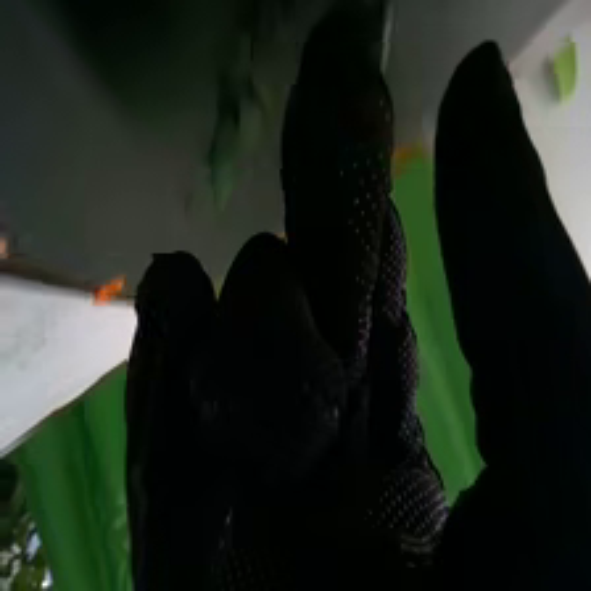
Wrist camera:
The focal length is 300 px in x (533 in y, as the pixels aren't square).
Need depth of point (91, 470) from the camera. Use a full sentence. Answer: Measured from the camera, point (91, 470) is 1.216 m away.
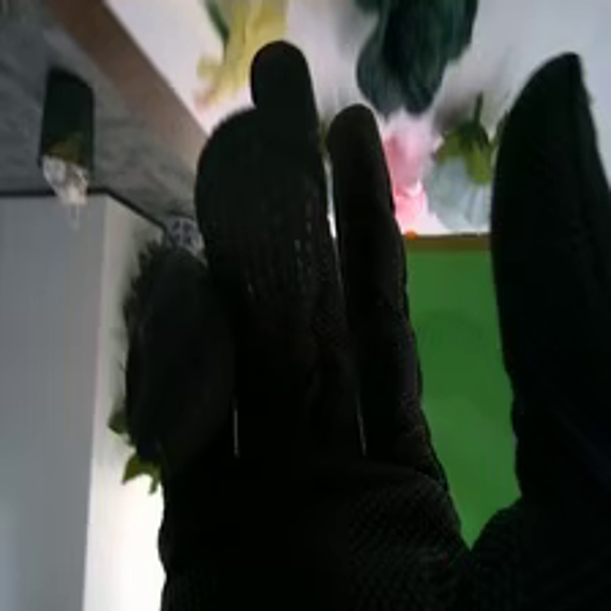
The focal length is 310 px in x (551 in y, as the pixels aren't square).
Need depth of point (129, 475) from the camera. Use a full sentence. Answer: Measured from the camera, point (129, 475) is 2.718 m away.
